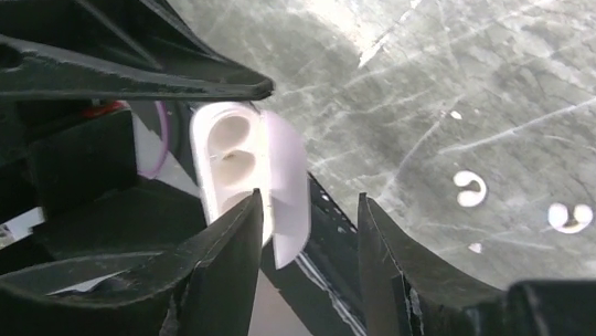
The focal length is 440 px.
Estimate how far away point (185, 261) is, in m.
0.088
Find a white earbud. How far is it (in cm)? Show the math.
Location: (468, 198)
Opposite edges: (467, 170), (474, 206)
Apparent size = √((474 - 467)² + (206 - 170)²) = 37 px
Actual size ≈ 2.9 cm
Depth = focal length × actual size / apparent size = 440 × 2.9 / 37 = 34.5 cm
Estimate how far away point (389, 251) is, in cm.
9.4
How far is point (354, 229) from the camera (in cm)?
39.3
